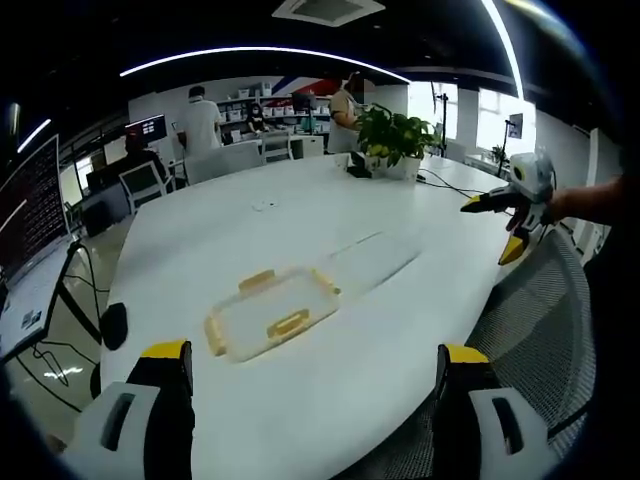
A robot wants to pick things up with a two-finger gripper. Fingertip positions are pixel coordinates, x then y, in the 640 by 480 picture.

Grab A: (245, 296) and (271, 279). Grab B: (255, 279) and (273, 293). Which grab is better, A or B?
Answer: B

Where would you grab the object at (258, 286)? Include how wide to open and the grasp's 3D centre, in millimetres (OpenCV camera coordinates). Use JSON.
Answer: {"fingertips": [[238, 298], [278, 277]], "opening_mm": 76, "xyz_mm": [-93, 65, 323]}

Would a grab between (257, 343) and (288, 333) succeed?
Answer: No

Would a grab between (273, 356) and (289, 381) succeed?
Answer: No

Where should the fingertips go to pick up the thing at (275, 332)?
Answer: [[257, 342], [320, 317]]

